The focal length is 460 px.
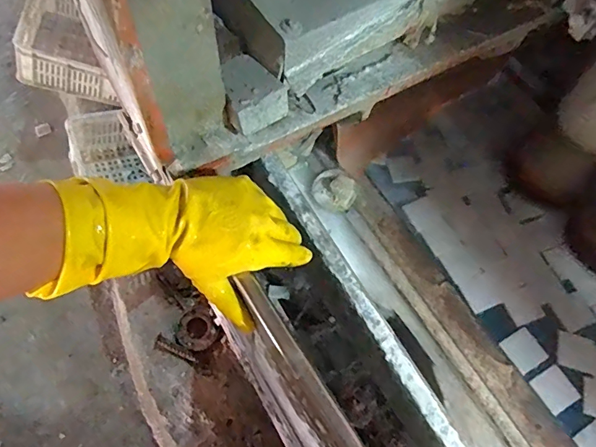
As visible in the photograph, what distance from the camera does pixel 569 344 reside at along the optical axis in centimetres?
63.1

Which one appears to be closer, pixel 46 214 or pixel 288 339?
pixel 46 214

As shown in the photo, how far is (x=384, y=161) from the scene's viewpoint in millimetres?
732

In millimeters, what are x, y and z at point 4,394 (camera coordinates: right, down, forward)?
(-694, 404, 1051)

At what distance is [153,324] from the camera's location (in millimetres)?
1100

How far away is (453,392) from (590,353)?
0.619 feet

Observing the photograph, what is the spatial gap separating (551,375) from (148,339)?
83.9 centimetres

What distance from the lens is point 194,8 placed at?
1.122ft

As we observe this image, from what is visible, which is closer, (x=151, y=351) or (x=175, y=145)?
(x=175, y=145)

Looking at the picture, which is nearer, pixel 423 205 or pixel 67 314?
pixel 423 205

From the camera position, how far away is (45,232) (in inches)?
12.75

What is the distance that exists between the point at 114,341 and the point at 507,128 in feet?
3.292

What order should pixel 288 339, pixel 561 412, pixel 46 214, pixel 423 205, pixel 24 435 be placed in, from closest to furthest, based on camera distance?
pixel 46 214, pixel 288 339, pixel 561 412, pixel 423 205, pixel 24 435

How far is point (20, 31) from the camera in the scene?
37.77 inches

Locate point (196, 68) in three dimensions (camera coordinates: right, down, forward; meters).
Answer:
(-0.090, -0.137, 0.400)

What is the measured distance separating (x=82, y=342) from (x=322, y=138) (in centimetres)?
82.6

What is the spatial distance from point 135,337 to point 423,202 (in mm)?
757

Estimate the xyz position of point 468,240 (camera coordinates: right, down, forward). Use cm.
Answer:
(25.1, 2.5, 69.3)

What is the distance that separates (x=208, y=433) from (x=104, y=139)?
0.749 metres

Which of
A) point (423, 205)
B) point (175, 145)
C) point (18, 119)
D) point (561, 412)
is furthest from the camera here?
point (18, 119)

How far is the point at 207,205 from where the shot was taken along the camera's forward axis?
40.8 cm

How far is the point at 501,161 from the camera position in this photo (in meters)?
0.731

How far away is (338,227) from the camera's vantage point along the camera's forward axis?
0.698 metres
